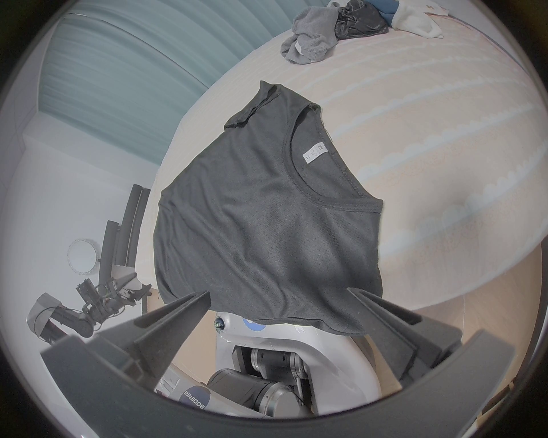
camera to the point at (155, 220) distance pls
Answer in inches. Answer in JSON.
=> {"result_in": 20.1}
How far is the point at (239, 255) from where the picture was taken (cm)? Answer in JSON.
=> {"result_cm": 19.7}
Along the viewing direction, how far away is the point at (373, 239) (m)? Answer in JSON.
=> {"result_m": 0.117}
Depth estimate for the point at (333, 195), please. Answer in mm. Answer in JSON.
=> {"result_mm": 150}
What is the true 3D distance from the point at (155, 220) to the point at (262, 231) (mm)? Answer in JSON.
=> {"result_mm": 570}
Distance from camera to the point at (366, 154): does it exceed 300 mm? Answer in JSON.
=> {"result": false}
